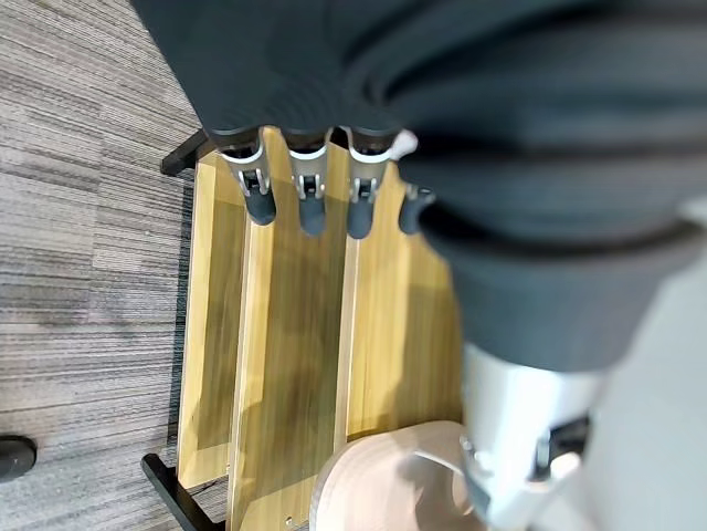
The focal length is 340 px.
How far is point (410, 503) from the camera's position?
1.016ft

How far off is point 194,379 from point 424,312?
0.394 meters

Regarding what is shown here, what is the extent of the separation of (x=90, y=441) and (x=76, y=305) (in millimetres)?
210

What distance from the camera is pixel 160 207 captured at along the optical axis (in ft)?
1.895

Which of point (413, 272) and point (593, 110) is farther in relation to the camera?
point (413, 272)

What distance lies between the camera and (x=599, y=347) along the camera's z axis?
0.202ft

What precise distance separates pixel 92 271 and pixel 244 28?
60.4 cm

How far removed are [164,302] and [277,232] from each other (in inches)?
11.80

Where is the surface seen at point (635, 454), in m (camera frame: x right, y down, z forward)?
(0.249, 0.151, 0.308)

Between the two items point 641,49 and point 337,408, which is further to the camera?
point 337,408

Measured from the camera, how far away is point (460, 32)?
1.71 inches

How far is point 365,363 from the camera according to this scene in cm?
29.5

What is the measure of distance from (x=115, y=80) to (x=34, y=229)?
0.255 metres

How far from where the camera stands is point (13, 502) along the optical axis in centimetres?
46.4

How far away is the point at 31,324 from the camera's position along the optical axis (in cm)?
47.4

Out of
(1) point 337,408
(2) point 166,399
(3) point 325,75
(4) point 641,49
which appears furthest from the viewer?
(2) point 166,399

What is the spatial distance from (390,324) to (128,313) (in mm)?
464

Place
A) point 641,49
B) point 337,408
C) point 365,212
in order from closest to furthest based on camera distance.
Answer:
point 641,49 < point 365,212 < point 337,408

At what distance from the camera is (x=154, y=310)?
1.899ft

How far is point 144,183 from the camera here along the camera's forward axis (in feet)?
1.833

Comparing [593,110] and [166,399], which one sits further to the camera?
[166,399]

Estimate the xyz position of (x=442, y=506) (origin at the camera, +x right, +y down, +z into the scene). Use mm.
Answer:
(79, 210, 330)

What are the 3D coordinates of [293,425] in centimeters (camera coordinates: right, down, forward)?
(-8.8, 18.2, 45.3)
